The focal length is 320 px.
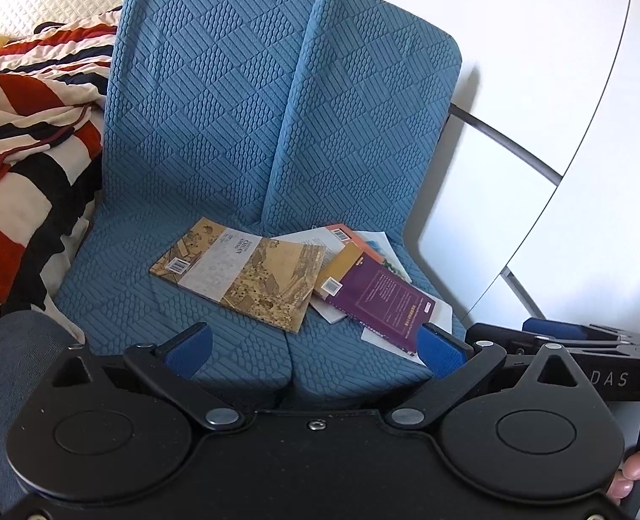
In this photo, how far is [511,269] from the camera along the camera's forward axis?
597 millimetres

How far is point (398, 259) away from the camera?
72.8cm

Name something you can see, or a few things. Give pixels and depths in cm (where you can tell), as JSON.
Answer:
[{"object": "blue quilted seat cushions", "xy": [119, 286], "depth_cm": 42.4}, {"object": "orange book", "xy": [352, 240]}, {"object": "purple book", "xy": [382, 299], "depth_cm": 56.8}, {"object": "grey rail", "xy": [505, 142], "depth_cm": 58.5}]

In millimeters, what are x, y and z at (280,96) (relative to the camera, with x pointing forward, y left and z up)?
(524, 71, 298)

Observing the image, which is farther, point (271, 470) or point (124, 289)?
point (124, 289)

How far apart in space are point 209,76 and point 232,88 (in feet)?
0.163

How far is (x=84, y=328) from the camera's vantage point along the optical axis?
0.347 metres

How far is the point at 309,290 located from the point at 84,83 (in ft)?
2.284

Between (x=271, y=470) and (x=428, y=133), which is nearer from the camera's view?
(x=271, y=470)

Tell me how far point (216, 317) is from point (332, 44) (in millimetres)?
498

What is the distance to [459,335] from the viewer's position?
0.573 metres

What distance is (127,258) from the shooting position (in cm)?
47.1

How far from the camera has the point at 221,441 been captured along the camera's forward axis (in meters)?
0.053

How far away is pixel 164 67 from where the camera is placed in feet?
1.437

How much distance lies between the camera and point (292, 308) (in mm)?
497

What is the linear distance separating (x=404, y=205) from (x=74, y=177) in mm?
716

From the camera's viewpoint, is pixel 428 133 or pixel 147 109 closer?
pixel 147 109

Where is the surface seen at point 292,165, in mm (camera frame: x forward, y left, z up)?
(587, 52, 181)
